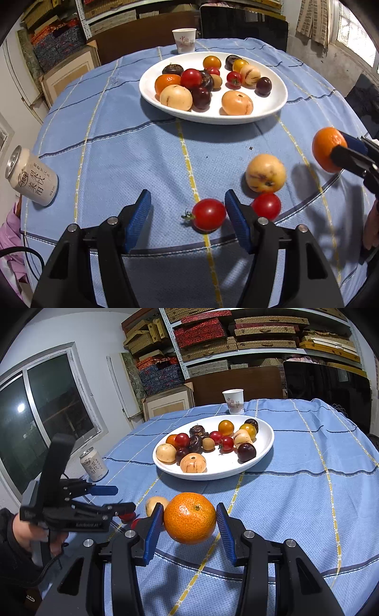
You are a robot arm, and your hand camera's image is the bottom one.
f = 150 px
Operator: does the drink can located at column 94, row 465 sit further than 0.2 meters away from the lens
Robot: yes
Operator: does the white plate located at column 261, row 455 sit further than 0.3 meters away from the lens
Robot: no
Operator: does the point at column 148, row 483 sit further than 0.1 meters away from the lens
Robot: yes
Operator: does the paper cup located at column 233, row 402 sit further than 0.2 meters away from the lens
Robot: yes
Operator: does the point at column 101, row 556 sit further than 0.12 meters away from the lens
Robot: no
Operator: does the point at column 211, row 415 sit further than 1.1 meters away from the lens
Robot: no
